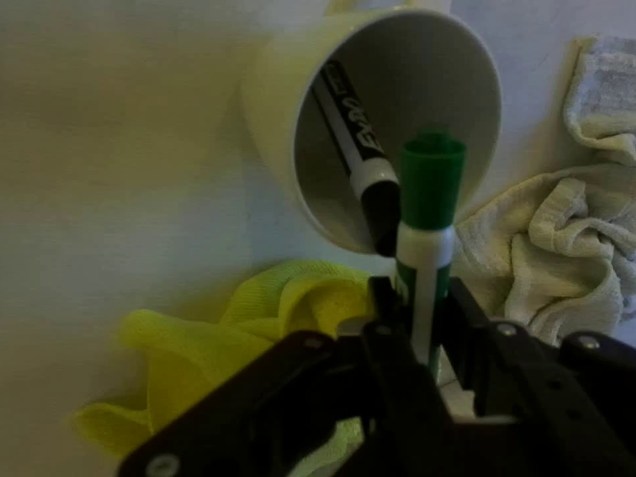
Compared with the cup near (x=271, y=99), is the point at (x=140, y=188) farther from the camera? yes
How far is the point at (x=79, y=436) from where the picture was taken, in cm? 28
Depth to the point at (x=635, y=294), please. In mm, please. 363
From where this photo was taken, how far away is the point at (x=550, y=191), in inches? 13
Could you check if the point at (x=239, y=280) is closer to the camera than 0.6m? yes
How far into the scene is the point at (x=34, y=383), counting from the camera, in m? 0.26
